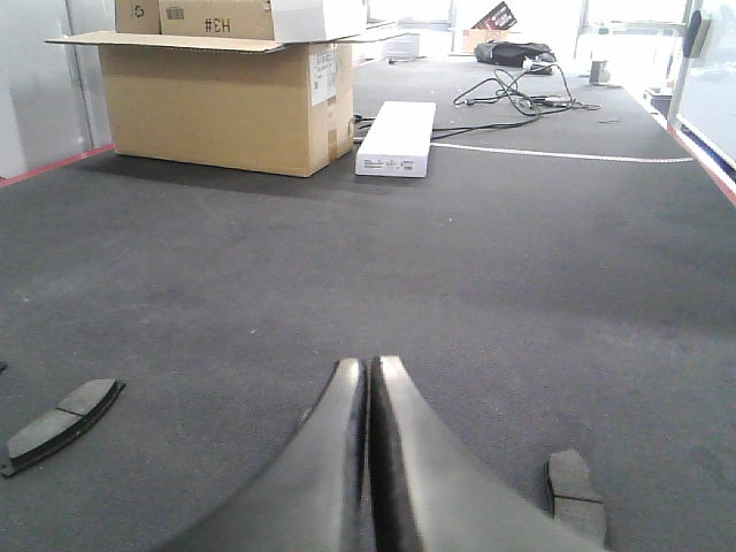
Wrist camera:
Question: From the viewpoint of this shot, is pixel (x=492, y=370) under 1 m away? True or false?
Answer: True.

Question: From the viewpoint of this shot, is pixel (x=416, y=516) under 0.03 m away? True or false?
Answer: False.

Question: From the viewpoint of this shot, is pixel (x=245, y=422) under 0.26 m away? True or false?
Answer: False.

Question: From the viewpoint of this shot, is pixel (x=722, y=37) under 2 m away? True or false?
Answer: True.

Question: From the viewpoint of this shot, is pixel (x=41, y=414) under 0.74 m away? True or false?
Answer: True.

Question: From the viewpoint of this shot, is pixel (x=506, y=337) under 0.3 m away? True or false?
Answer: False.

